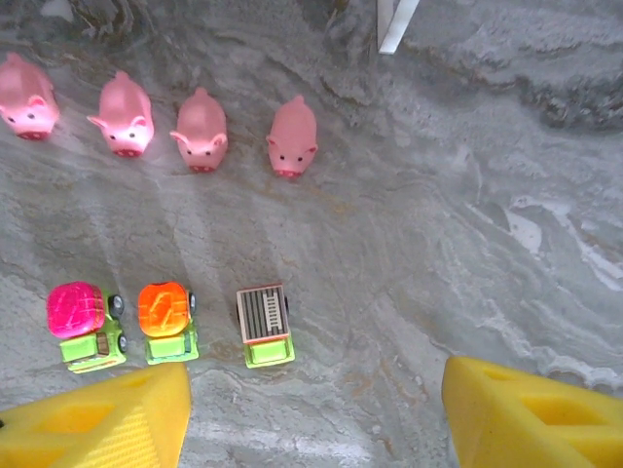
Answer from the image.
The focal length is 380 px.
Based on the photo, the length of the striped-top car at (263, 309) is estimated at 4.6cm.
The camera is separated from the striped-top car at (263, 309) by 21.0cm.
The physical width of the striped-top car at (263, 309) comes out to 2.6cm.
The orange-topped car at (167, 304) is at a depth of 20.6cm.
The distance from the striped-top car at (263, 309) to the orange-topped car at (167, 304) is 5.2cm.
